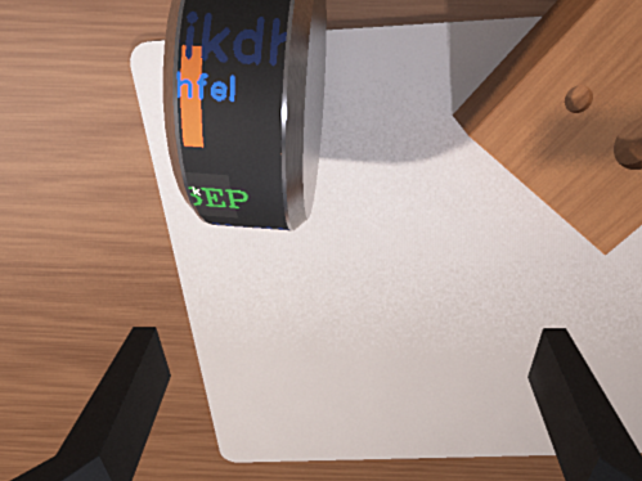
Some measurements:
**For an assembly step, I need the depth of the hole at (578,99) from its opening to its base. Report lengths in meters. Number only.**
0.003

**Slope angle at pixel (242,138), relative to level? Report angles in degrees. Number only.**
3

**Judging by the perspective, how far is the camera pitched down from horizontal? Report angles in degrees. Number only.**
63

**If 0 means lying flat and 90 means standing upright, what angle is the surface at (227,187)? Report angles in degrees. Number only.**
23

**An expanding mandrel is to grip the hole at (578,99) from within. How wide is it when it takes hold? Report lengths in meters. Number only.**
0.009

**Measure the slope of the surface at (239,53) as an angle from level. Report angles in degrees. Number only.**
21

